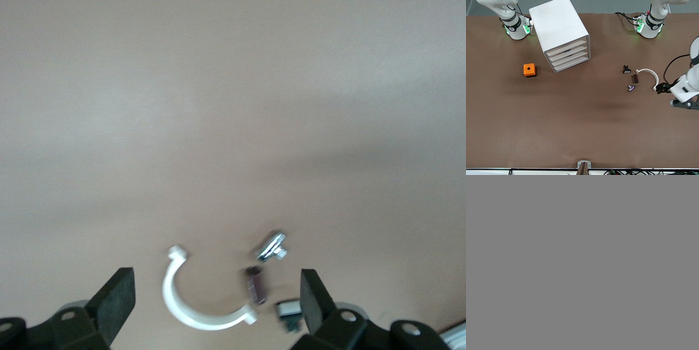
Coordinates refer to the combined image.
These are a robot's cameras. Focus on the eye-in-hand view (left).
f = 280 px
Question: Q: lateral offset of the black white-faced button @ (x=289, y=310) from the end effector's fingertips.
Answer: right 4.2 inches

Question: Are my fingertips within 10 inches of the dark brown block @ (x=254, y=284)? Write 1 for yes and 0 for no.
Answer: 0

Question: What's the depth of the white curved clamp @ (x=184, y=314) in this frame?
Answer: 19.9 inches

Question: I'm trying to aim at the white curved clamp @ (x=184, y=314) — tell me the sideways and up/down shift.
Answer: left 3.3 inches and down 8.4 inches

